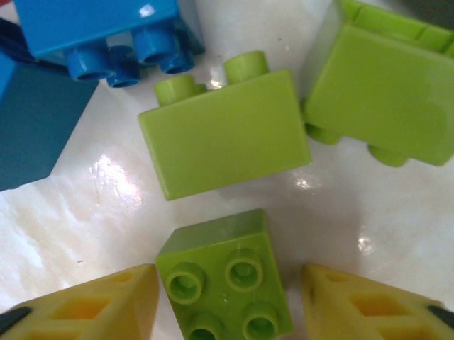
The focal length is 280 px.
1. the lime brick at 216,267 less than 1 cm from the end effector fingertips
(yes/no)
No
